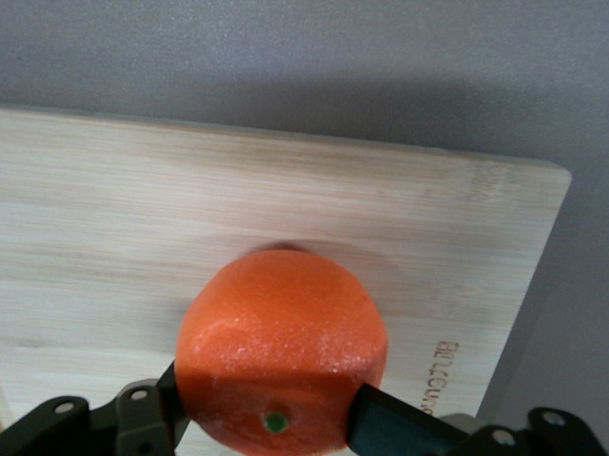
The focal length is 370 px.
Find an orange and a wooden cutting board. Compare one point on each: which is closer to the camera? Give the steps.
Orange: at (282, 337), depth ≈ 10.7 cm
Wooden cutting board: at (124, 213), depth ≈ 14.6 cm
Comparison: 10.7 < 14.6
Answer: orange
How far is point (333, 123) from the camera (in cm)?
14.5
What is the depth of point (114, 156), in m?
0.14
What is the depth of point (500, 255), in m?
0.15
